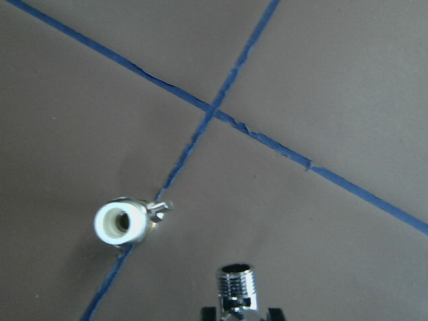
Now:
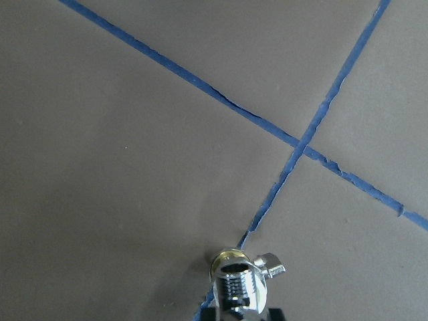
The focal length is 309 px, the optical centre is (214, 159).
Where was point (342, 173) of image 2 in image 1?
[250, 133]
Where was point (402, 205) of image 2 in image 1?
[310, 161]
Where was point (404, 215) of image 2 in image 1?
[312, 170]
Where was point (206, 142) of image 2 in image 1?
[125, 110]
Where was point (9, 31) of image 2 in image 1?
out of view
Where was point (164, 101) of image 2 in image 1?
[87, 77]
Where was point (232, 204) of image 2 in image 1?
[148, 164]
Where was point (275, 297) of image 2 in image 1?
[187, 248]
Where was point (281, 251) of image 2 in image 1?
[194, 206]
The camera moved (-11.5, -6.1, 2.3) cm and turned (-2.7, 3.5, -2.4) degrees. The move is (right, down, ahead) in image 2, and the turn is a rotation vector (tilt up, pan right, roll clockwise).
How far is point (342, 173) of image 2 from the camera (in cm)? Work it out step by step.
In image 1: (250, 133)
Lens distortion: small
Without the rotation = (250, 133) rotated by (2.7, -3.5, 2.4) degrees = (232, 120)
Disparity in x = 232 − 342 = -110 px
Pixels from centre = 232 − 214 = 18 px
Depth = (focal length × move right − pixels from centre × move ahead) ÷ disparity = (309 × (-11.5) − 18 × 2.3) ÷ (-110) = (-3553.5 − 41.4) ÷ (-110) = -3594.9 ÷ (-110) = 32.7 cm
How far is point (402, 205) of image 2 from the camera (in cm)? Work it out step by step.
In image 1: (310, 161)
Lens distortion: small
Without the rotation = (310, 161) rotated by (2.7, -3.5, 2.4) degrees = (290, 150)
Disparity in x = 290 − 402 = -112 px
Pixels from centre = 290 − 214 = 76 px
Depth = (focal length × move right − pixels from centre × move ahead) ÷ disparity = (309 × (-11.5) − 76 × 2.3) ÷ (-112) = (-3553.5 − 174.8) ÷ (-112) = -3728.3 ÷ (-112) = 33.3 cm
